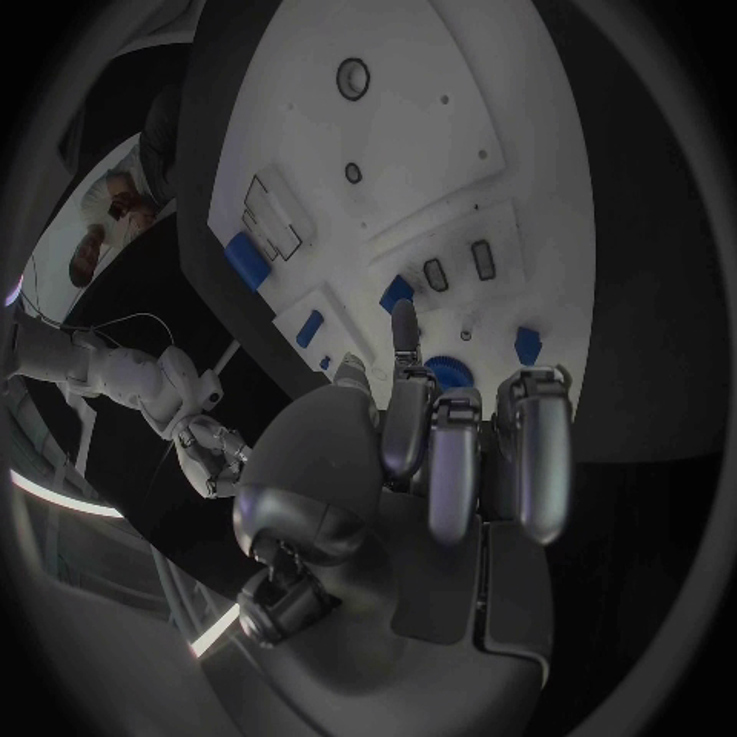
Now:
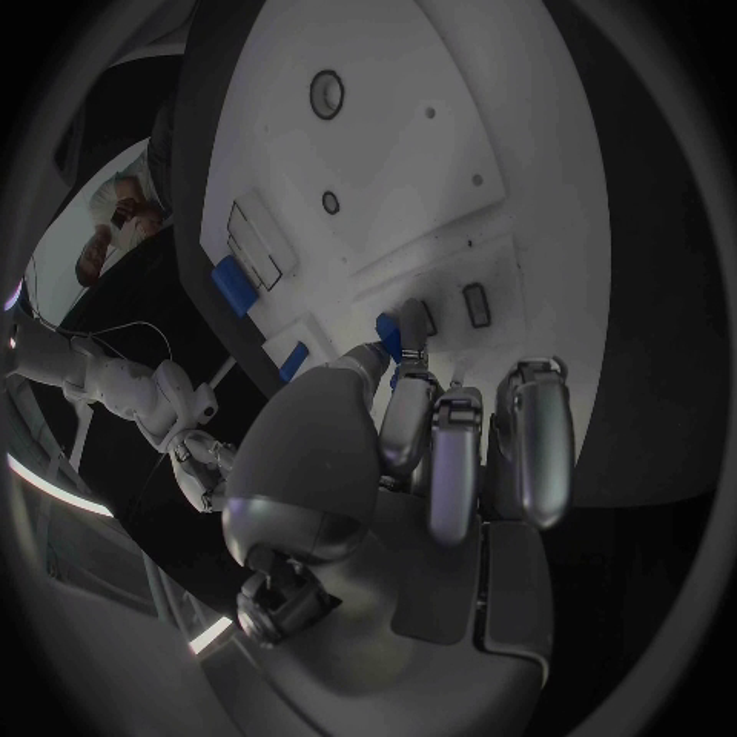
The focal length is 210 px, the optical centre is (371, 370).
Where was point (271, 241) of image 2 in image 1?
[290, 212]
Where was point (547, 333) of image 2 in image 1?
[544, 284]
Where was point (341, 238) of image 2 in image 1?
[361, 205]
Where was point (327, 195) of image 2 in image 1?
[350, 166]
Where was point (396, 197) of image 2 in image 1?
[414, 168]
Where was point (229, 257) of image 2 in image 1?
[241, 234]
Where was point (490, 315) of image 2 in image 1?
[495, 268]
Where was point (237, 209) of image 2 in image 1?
[257, 182]
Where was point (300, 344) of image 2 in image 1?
[314, 313]
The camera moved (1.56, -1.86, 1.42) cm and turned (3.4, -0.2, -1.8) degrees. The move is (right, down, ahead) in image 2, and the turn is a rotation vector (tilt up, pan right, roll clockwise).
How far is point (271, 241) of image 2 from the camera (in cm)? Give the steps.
In image 1: (290, 212)
Lens distortion: too large to triangulate
Depth by eye ~ 15.0 cm
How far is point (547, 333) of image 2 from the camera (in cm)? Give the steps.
In image 1: (544, 284)
Lens distortion: too large to triangulate
Depth by eye ~ 9.3 cm
